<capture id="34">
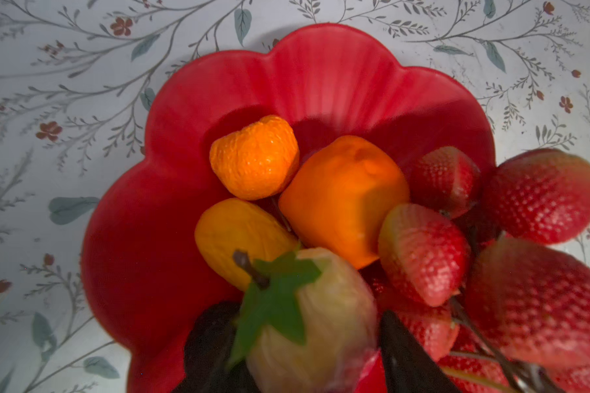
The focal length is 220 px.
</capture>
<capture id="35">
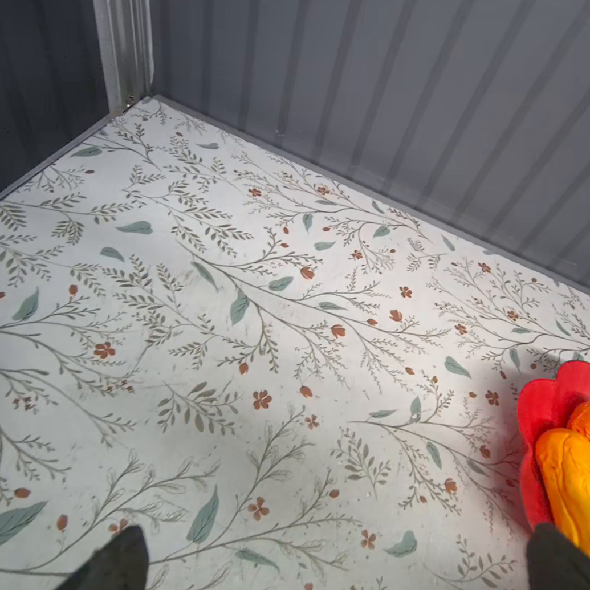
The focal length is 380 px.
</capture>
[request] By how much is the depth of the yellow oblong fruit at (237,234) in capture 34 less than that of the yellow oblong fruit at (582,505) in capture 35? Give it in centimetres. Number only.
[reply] 18.9
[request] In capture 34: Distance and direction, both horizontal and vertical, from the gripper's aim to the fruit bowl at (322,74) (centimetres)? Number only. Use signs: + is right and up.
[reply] [+0.8, +9.0]
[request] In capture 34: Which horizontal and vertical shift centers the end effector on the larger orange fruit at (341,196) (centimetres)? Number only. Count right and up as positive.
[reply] [+1.5, +3.9]
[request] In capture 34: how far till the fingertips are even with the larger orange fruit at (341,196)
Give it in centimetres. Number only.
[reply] 3.5
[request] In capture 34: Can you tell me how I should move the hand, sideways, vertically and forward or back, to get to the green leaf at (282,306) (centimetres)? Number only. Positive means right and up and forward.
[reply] [-0.9, +2.6, -1.2]
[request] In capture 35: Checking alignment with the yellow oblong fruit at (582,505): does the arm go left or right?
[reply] right
